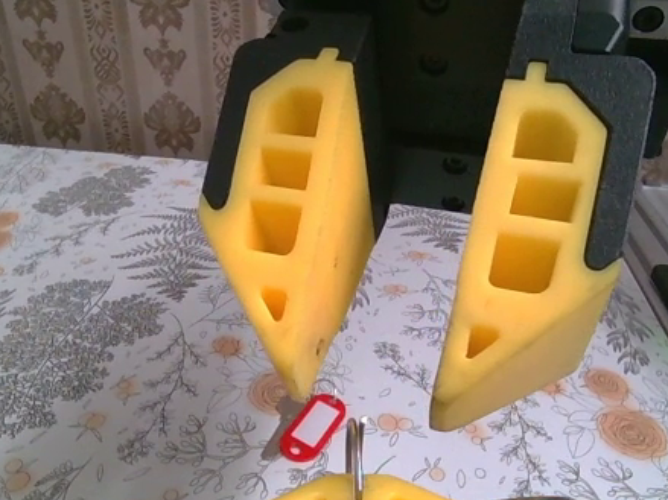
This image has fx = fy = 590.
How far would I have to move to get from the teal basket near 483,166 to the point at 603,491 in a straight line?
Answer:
I can't tell, because I don't see any teal basket.
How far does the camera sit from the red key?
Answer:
Somewhere near 320 millimetres.
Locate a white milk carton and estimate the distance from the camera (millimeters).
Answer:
I don't see the white milk carton anywhere in the frame.
